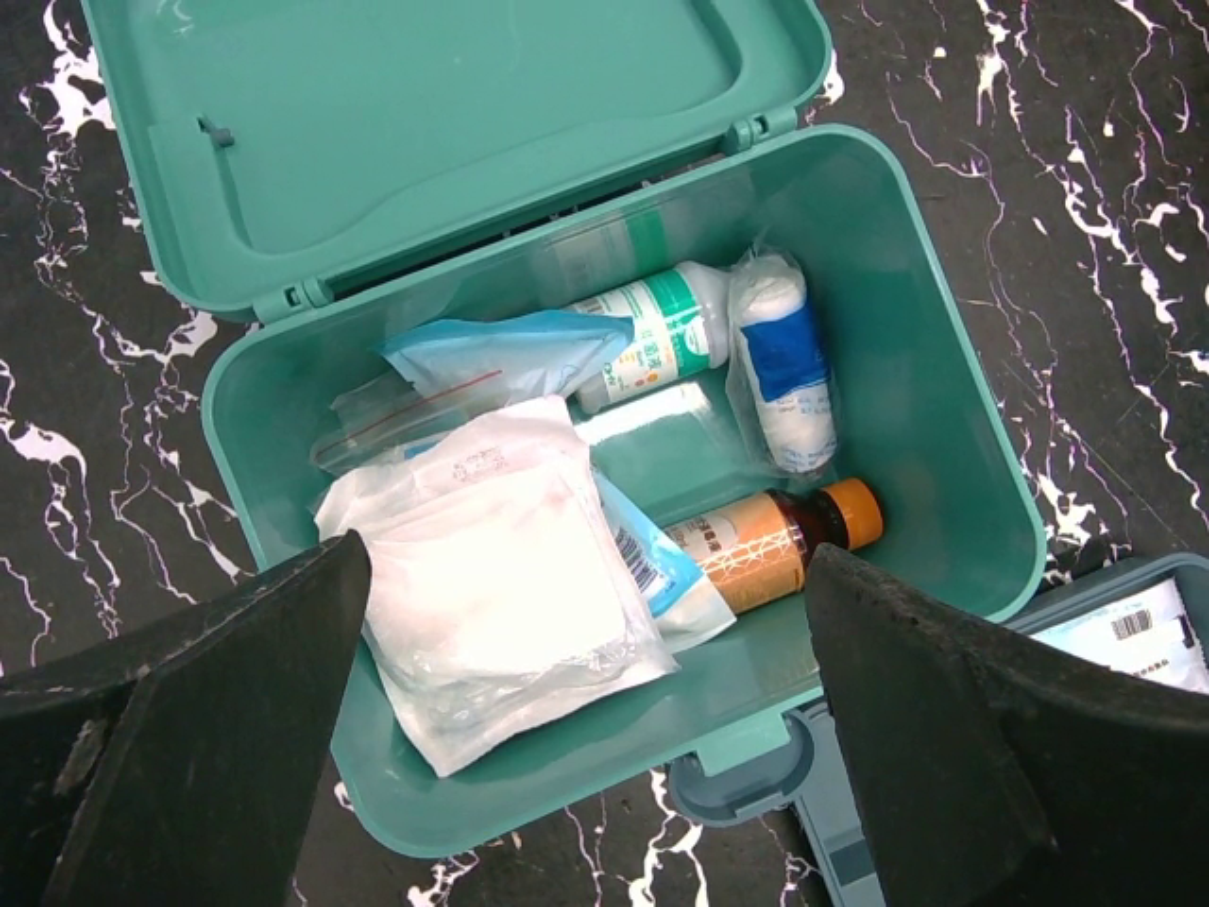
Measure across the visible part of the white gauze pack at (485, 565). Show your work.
True size ≈ 9.9 cm
Edges: (436, 447), (549, 719)
Apparent size = √((549 - 436)² + (719 - 447)²) = 295 px
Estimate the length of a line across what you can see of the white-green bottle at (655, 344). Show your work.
True size ≈ 4.2 cm
Edges: (632, 283), (669, 382)
Apparent size = √((669 - 632)² + (382 - 283)²) = 106 px
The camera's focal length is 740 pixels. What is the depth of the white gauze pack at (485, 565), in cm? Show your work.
Depth = focal length · true size / apparent size = 740 · 9.9 / 295 = 24.8 cm
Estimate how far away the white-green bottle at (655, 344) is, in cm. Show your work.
Depth = focal length · true size / apparent size = 740 · 4.2 / 106 = 29.3 cm
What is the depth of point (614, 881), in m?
0.331
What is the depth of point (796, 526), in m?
0.295
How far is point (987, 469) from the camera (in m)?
0.228
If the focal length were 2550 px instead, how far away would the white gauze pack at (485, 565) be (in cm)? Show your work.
Depth = focal length · true size / apparent size = 2550 · 9.9 / 295 = 85.6 cm
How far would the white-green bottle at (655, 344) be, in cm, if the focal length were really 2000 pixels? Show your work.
Depth = focal length · true size / apparent size = 2000 · 4.2 / 106 = 79.2 cm
